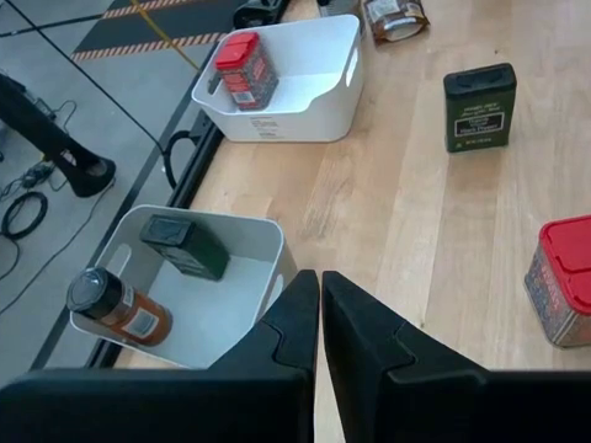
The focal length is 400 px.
Judging by eye, pixel (281, 224) is 17.6 in from the camera.
Looking at pixel (259, 175) and pixel (414, 240), the one further back is pixel (259, 175).
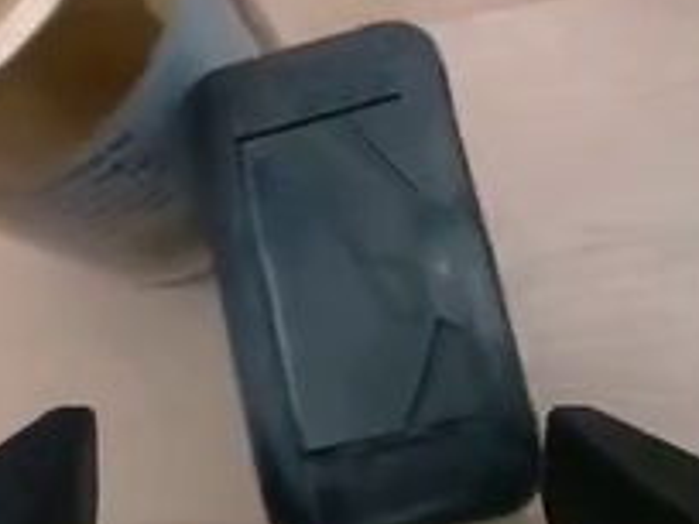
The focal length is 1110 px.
Judging by eye, pixel (340, 381) is 4.8 in from the camera.
Looking at pixel (135, 83) and pixel (608, 42), the one further back is pixel (608, 42).
